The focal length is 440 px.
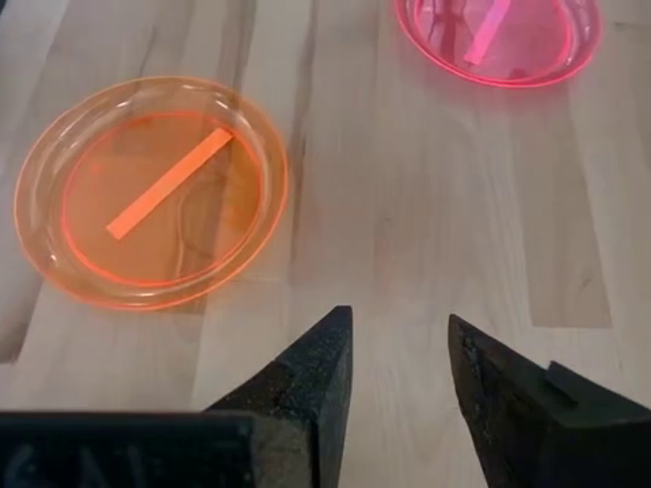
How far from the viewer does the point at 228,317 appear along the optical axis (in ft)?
0.812

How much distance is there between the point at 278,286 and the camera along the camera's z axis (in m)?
0.254

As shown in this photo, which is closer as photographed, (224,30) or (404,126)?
(404,126)

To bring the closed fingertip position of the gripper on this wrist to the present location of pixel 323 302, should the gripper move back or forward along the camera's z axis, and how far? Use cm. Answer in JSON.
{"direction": "forward", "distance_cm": 14.2}

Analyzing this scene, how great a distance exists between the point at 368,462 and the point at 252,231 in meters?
0.142

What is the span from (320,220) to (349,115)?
81 mm

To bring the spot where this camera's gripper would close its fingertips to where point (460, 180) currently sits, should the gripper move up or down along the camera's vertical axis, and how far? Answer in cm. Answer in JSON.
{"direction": "up", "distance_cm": 6.0}

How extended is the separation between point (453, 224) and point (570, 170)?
9.2cm

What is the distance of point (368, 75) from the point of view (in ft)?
1.025

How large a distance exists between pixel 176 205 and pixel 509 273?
0.670 ft

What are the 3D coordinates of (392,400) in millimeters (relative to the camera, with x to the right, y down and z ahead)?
(36, 82, 229)

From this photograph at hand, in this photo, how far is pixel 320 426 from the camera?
2.58 inches

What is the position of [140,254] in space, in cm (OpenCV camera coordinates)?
(-10.7, 0.6, 26.2)

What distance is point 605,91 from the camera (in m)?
0.306

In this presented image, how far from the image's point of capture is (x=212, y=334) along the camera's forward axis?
0.801 ft

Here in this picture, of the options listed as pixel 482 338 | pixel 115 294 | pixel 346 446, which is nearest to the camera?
pixel 482 338

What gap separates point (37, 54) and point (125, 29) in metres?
0.062

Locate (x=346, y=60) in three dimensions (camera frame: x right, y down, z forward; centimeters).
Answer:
(1.6, -13.3, 31.8)

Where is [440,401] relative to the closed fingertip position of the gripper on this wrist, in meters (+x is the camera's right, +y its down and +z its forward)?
(0.043, 0.064, 0.120)

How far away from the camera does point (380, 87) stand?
30.8 cm

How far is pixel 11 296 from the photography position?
10.01 inches

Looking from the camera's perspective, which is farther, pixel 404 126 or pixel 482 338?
pixel 404 126

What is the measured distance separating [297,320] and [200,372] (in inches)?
2.27

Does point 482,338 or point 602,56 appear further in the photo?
point 602,56

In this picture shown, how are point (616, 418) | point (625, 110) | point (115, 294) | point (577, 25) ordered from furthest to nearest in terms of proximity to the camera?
point (577, 25)
point (625, 110)
point (115, 294)
point (616, 418)

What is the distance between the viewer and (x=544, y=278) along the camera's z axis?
254mm

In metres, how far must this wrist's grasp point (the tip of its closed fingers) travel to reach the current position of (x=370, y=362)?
0.137
